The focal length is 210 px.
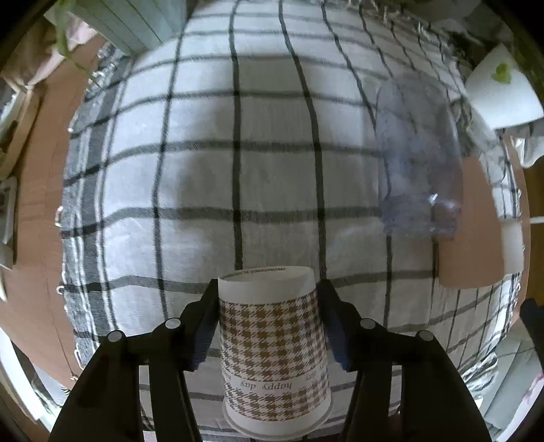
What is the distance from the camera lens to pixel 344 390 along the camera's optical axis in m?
0.15

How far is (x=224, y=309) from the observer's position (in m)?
0.10

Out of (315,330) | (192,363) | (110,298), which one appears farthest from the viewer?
(110,298)

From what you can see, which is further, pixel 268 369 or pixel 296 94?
pixel 296 94

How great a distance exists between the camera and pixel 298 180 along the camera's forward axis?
0.15 m

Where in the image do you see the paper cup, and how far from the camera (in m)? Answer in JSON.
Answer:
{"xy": [274, 354], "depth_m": 0.084}

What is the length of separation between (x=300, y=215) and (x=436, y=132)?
0.385ft

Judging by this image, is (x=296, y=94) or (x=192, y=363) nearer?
(x=192, y=363)

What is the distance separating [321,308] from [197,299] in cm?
8.9

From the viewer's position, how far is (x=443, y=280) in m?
0.13

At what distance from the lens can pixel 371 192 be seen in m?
0.15

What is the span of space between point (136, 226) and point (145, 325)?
8.0cm

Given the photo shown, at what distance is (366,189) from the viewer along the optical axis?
5.99 inches

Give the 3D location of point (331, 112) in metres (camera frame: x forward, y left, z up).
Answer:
(0.153, -0.053, 0.102)

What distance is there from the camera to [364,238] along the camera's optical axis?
0.15 metres

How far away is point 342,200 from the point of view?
15.0 centimetres

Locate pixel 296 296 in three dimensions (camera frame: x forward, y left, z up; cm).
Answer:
(9.2, -1.2, -3.0)

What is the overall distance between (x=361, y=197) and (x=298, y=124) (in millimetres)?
77
